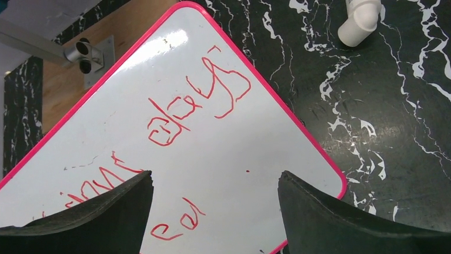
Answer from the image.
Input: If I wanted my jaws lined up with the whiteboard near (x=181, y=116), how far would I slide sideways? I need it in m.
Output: 0.031 m left
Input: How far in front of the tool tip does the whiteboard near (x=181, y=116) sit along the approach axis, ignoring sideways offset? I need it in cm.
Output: 12.4 cm
